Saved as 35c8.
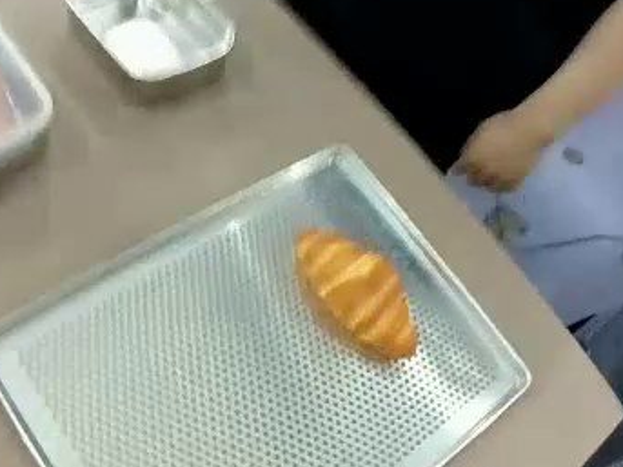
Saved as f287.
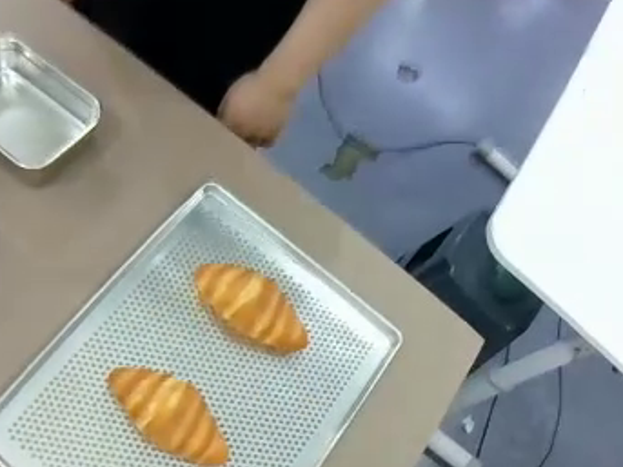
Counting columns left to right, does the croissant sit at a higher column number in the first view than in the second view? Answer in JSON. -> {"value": "yes"}
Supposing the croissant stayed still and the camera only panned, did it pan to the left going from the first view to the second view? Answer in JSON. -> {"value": "no"}
